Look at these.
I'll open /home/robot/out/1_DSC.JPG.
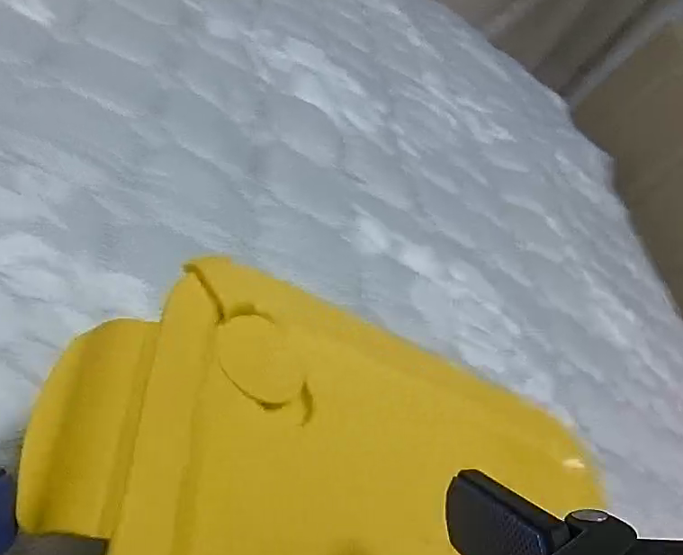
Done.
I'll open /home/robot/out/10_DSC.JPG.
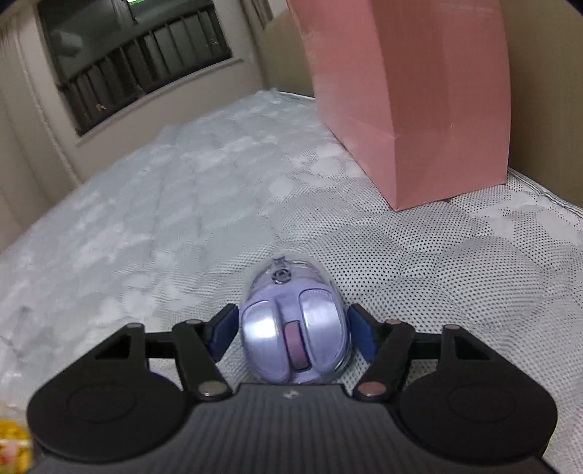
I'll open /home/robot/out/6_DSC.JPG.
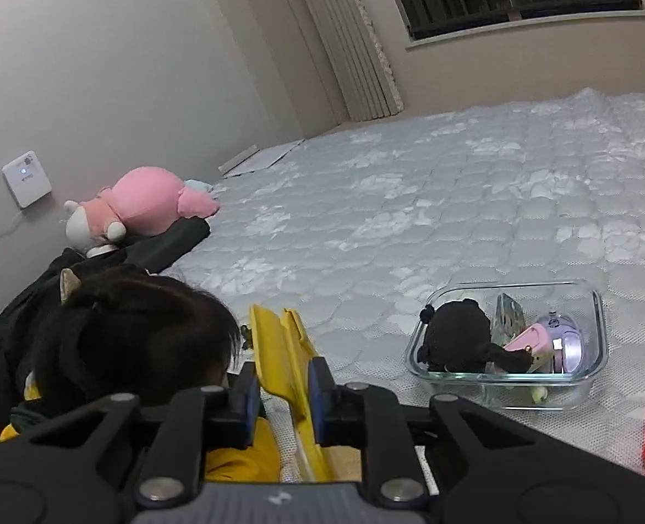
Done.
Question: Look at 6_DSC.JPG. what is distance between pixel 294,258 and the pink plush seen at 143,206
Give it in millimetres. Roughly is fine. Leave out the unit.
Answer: 614

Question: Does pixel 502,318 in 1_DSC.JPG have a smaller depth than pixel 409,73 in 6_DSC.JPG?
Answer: Yes

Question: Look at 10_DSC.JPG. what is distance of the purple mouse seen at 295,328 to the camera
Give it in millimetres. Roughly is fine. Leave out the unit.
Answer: 113

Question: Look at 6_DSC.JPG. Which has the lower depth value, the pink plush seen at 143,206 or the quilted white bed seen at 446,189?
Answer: quilted white bed

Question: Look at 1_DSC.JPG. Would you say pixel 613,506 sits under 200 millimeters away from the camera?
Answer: No

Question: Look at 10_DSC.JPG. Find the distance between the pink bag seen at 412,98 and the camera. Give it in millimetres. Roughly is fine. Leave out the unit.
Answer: 152

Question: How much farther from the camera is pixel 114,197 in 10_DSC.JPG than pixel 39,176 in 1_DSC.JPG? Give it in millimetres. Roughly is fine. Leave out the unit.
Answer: 260

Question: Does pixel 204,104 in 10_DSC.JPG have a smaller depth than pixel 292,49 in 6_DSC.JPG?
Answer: Yes

